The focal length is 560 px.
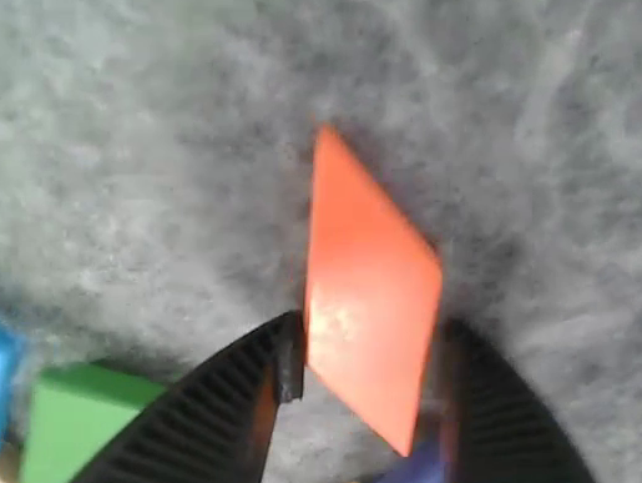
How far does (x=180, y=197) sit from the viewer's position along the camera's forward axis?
4.22 inches

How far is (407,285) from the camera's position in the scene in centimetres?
10.5

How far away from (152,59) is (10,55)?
2.4 centimetres

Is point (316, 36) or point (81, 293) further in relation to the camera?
point (81, 293)

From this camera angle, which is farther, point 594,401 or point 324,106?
point 594,401

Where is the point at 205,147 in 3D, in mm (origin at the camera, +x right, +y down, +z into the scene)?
(-21, -17, 102)

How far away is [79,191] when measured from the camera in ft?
0.354

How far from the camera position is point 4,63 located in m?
0.097

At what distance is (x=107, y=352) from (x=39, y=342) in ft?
0.049

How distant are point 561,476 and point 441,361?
33 millimetres

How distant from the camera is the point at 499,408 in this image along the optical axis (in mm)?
93

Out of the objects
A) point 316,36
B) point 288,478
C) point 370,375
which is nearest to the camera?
point 316,36

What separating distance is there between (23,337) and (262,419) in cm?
5.5

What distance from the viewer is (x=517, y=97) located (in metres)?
0.094

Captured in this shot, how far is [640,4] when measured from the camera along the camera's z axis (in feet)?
0.282

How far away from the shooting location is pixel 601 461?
131 mm

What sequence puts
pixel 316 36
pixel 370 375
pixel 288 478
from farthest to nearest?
pixel 288 478, pixel 370 375, pixel 316 36

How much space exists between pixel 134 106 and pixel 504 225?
0.230 ft

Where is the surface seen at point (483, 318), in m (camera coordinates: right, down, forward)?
(0.033, 0.016, 0.115)

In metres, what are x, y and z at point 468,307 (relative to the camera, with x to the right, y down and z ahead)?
(0.030, 0.013, 0.114)

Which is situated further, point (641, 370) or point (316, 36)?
point (641, 370)

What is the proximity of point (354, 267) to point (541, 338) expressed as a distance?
4.3 centimetres

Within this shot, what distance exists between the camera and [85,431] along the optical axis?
0.409 feet
